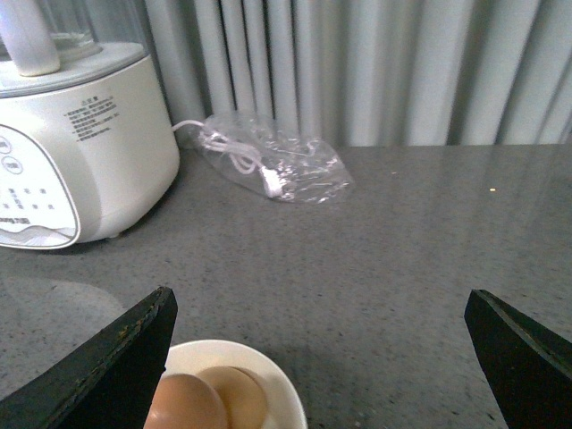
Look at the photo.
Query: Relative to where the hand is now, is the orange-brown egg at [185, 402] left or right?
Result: left
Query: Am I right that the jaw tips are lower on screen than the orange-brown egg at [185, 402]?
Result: no
